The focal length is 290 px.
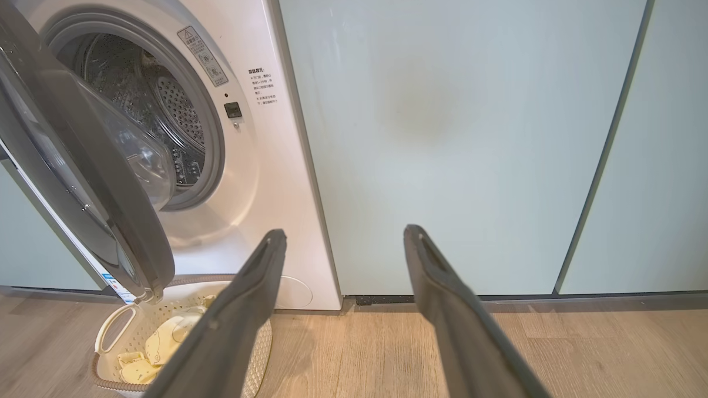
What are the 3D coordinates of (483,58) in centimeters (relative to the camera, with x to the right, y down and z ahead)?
(15.7, -17.0, 34.8)

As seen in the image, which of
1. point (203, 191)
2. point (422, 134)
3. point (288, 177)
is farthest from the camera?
point (203, 191)

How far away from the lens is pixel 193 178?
1.733ft

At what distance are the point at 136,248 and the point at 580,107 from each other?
1.801 ft

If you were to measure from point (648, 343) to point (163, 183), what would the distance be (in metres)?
0.973

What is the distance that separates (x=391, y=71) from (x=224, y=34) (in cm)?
21.8

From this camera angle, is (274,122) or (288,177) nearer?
(274,122)

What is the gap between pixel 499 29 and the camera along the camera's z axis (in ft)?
1.082

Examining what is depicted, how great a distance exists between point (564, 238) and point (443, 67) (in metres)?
0.356

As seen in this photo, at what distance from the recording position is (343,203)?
0.483 m

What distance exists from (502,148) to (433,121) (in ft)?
0.351

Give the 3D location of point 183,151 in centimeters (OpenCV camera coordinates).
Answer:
(-30.1, -8.4, 49.7)

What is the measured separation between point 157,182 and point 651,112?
2.526ft

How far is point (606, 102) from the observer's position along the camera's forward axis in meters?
0.361

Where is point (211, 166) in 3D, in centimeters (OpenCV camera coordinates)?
(-24.5, -5.5, 48.5)

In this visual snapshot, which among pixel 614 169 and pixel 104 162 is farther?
pixel 614 169

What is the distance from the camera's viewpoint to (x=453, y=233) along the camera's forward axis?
1.636 ft

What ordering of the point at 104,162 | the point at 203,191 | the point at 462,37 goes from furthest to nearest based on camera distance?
the point at 203,191 → the point at 462,37 → the point at 104,162

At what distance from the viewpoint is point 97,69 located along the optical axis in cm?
43.9

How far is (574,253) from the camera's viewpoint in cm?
50.0

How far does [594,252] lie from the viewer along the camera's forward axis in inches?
19.43

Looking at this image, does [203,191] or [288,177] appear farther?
[203,191]

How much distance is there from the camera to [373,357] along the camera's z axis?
0.578 meters
